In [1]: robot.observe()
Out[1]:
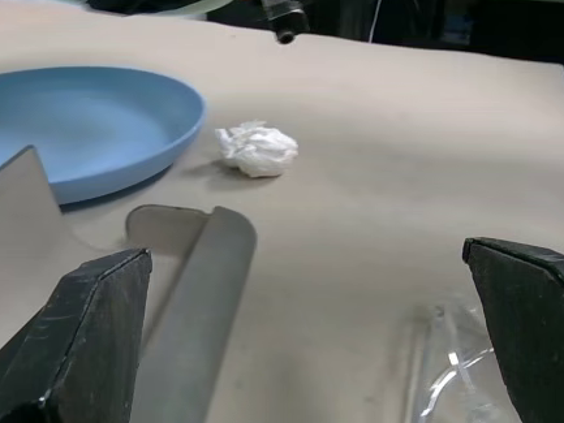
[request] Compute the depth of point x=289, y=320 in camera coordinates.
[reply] 7.9 inches
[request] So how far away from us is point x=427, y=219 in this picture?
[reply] 10.7 inches
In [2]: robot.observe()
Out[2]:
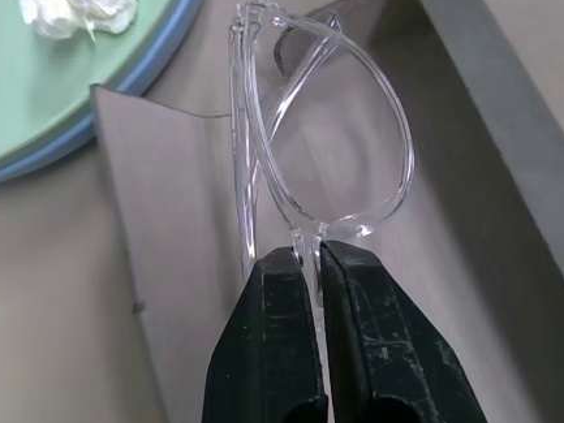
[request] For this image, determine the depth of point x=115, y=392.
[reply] 6.6 inches
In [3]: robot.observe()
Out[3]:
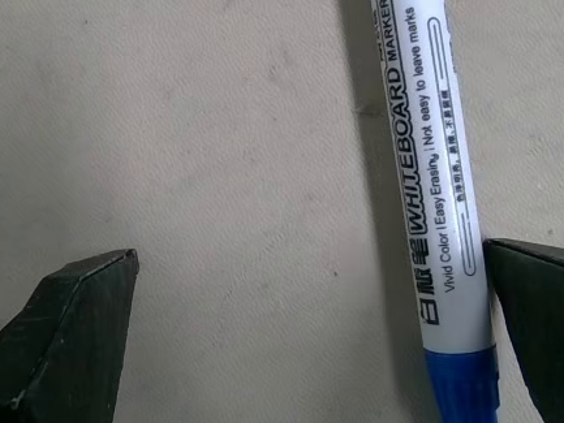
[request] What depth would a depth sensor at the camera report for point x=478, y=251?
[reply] 3.8 inches
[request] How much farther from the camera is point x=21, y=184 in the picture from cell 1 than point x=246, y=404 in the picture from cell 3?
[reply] 3.3 inches
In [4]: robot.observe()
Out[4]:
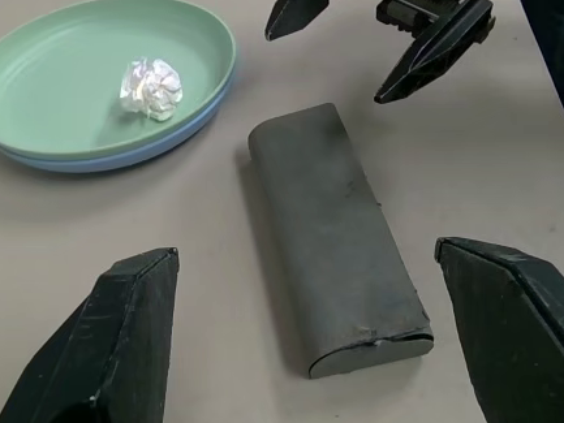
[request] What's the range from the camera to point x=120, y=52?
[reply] 15.3 inches
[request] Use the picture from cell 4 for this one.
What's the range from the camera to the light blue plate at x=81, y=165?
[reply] 12.0 inches
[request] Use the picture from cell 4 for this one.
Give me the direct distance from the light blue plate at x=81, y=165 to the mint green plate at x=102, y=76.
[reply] 3.9 inches
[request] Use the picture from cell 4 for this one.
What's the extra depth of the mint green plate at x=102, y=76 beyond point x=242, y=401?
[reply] 5.4 inches
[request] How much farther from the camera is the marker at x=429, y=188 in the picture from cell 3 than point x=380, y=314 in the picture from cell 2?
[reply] 1.0 inches
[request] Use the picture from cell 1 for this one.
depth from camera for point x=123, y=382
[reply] 3.2 inches
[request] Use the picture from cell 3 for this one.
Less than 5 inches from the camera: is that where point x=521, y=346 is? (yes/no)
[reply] yes
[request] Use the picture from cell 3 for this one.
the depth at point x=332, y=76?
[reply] 4.2 inches
